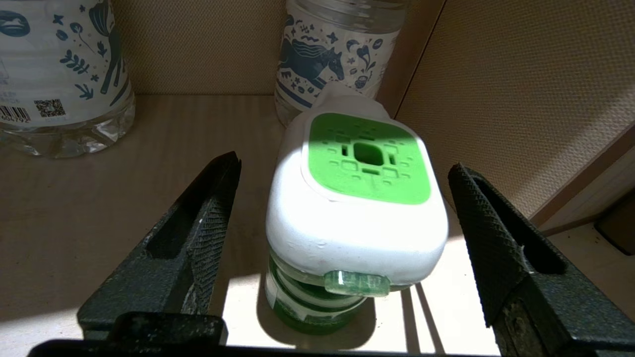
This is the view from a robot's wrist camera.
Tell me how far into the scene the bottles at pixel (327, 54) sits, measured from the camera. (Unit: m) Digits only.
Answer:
0.171
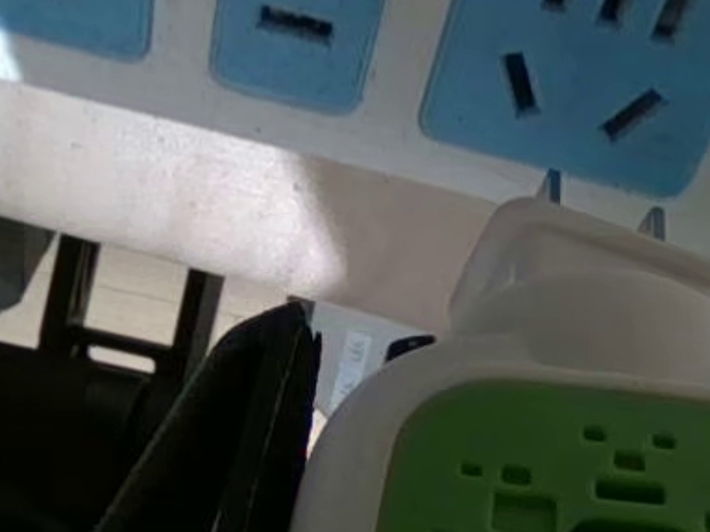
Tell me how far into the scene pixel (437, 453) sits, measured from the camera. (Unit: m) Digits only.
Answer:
0.083
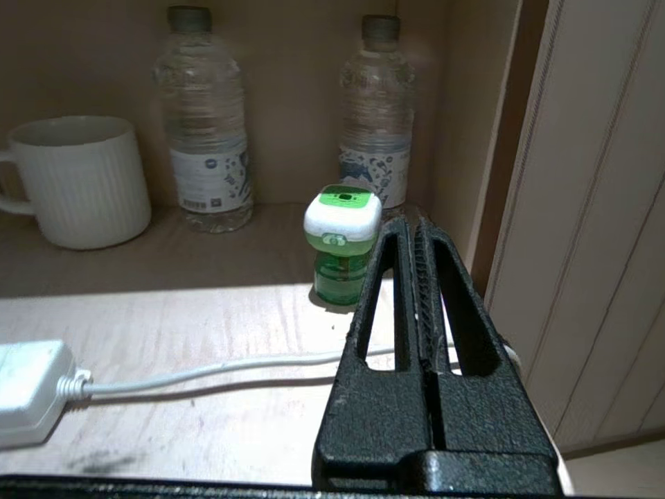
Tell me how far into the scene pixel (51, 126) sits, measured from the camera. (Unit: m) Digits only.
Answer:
0.423
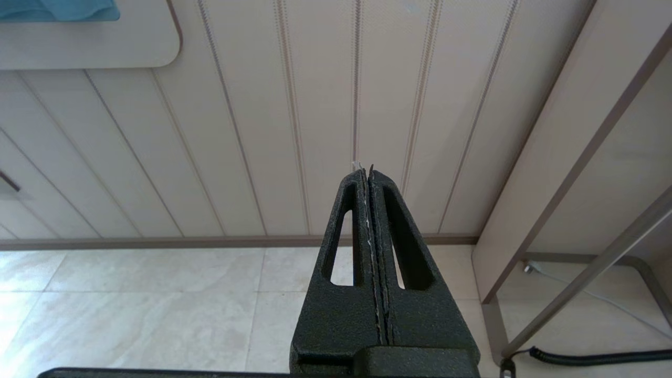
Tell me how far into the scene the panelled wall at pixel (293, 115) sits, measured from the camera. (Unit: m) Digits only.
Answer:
0.691
